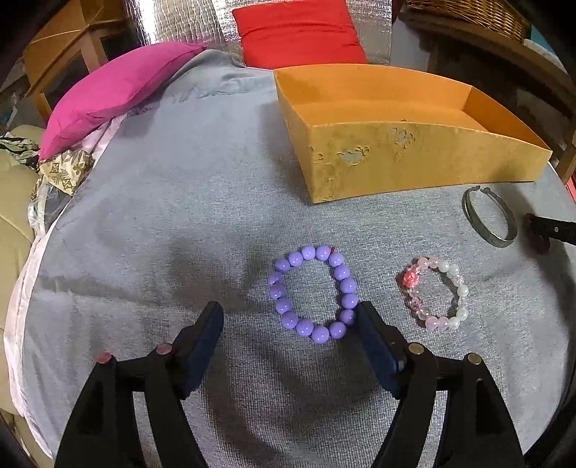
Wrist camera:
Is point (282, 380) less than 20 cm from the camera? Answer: yes
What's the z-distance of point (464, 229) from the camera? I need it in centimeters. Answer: 13.0
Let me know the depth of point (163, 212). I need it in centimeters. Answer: 18.2
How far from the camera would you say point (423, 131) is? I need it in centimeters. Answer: 10.8
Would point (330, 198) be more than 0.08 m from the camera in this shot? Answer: yes
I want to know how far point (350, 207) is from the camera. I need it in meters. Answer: 0.155
